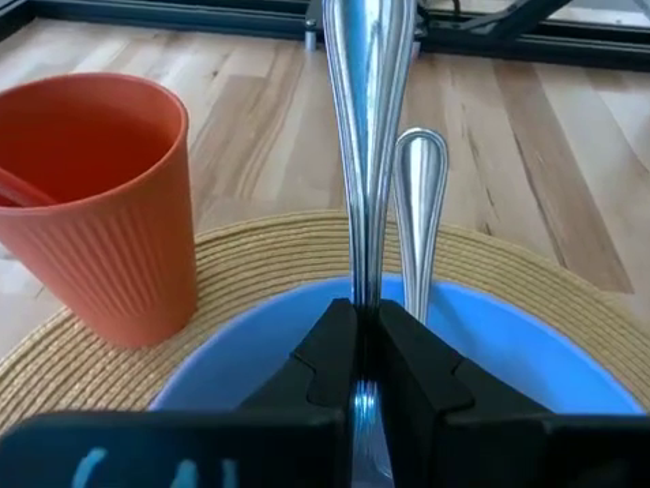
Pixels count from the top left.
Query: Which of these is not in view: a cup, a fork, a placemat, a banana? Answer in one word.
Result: Banana
Query: Depth reading at point (594, 62) (centimetres)?
Result: 46.8 cm, roughly.
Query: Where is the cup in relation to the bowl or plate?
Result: The cup is next to it, on the left.
Query: Does point (237, 41) appear deeper in the image than point (612, 341)? (yes/no)
Result: Yes
Query: How far is point (282, 297) from where the picture was taken (centimetres)?
Result: Approximately 15.4 cm.
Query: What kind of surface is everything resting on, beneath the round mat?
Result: A light wood-patterned surface
Query: Who is nearer to the camera, point (510, 356) or the metal utensil at pixel (365, 122)?
Result: Looks like the metal utensil at pixel (365, 122).
